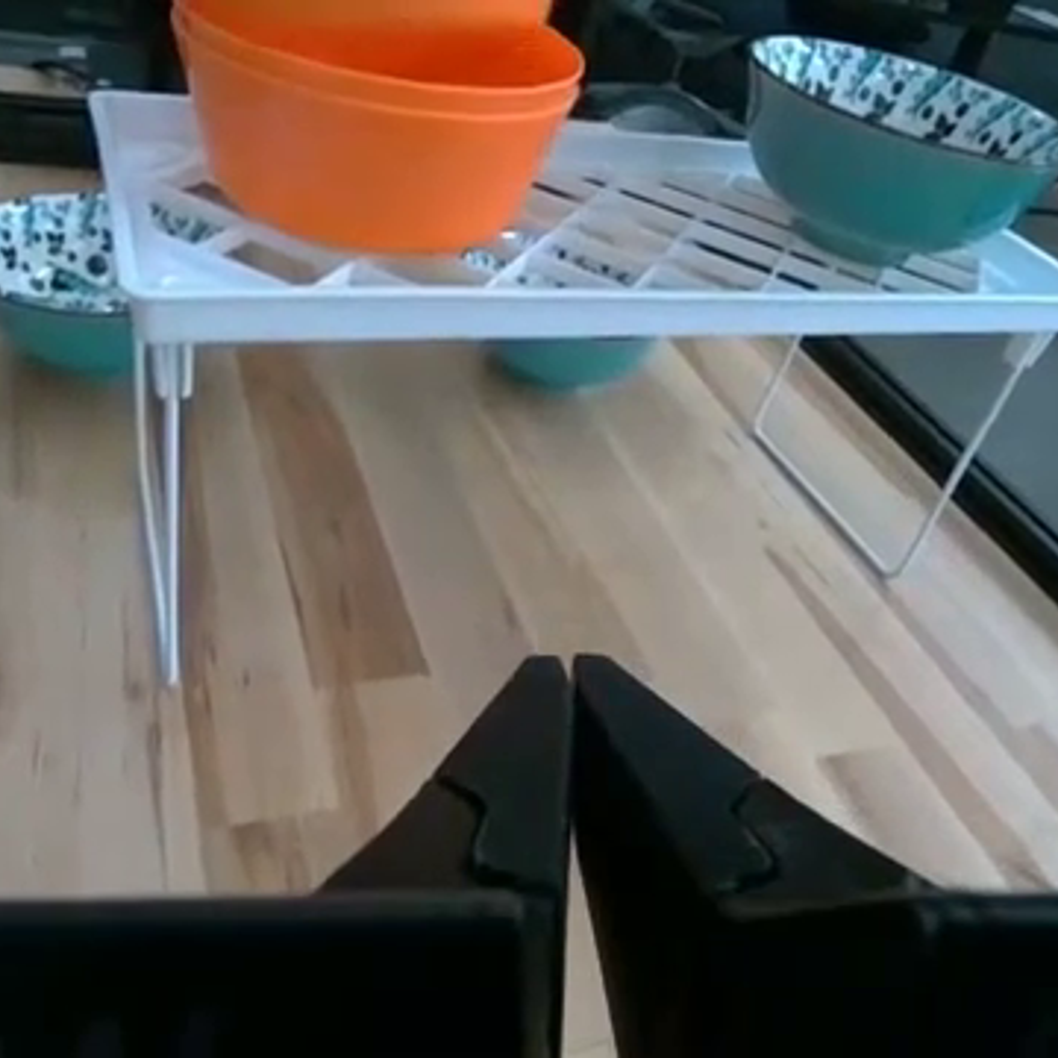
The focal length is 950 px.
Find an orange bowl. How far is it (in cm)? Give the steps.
Position in the image: (371, 177)
Endpoints: (201, 123), (529, 179)
Span in the image = √((529 − 201)² + (179 − 123)²) = 333 px
Actual span ≈ 9.3 cm
Depth = focal length × actual span ÷ span in the image = 950 × 9.3 ÷ 333 = 26.5 cm
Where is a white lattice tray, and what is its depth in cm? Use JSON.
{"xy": [648, 248], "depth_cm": 32.6}
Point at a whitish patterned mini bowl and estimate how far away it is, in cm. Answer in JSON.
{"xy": [33, 248], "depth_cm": 46.2}
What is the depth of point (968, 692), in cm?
40.6
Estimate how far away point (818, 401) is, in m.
0.58
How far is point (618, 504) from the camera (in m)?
0.46
